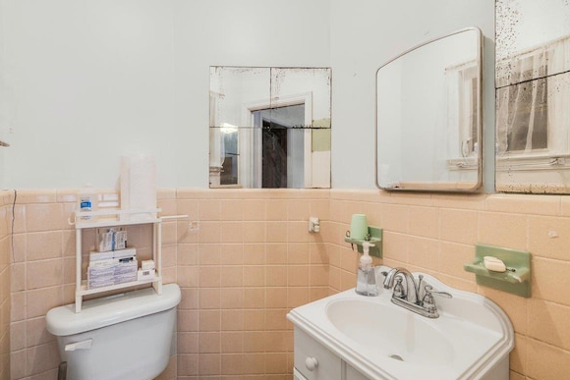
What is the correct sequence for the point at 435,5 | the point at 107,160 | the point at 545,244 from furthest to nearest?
the point at 107,160
the point at 435,5
the point at 545,244

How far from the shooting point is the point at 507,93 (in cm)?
79

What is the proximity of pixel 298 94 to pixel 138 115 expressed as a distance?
812mm

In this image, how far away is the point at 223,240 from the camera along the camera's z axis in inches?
52.7

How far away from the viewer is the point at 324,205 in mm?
1411

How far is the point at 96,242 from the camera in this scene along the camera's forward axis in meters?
1.14

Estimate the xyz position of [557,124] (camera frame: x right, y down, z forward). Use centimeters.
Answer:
(70, -17, 71)

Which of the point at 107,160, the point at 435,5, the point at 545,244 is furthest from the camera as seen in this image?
the point at 107,160

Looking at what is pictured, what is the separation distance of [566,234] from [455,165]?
0.31 metres

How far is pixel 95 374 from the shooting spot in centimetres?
99

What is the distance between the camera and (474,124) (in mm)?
857

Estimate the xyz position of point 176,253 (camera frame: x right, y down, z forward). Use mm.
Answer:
(-554, 324, 1308)

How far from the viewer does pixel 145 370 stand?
1107mm

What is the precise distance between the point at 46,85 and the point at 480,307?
5.95 feet

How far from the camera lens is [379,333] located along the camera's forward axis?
985 millimetres

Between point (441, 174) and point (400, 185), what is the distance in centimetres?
16

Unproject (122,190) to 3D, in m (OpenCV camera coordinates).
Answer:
(-0.73, 0.00, 1.14)

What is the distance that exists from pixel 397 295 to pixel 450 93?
2.43ft

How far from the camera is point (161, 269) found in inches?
49.1

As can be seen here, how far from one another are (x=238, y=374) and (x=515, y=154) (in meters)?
1.50

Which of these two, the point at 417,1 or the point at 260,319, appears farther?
the point at 260,319

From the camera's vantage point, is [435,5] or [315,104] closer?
[435,5]

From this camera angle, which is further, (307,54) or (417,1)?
(307,54)
